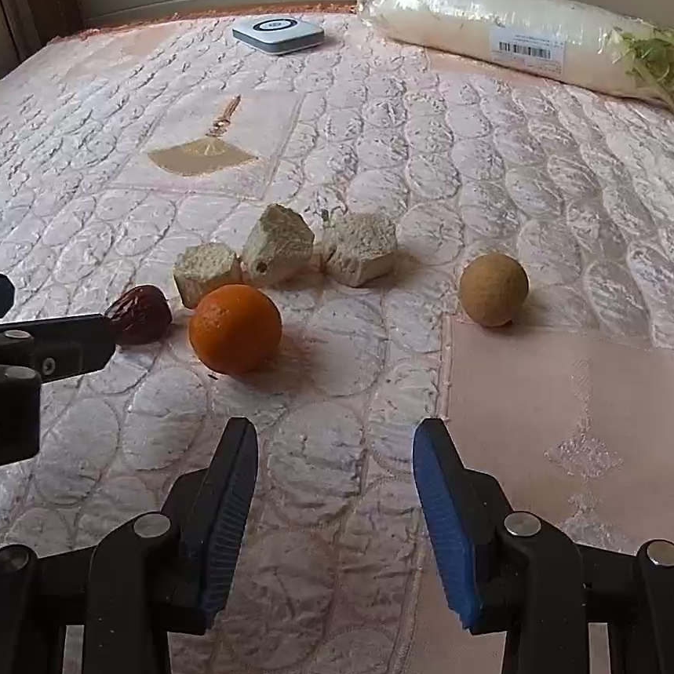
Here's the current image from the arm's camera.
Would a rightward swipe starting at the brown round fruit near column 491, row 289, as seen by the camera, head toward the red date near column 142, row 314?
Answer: no
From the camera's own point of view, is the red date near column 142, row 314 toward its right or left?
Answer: left
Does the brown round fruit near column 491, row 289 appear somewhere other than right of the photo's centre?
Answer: no
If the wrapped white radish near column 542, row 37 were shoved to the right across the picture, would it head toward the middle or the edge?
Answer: the edge
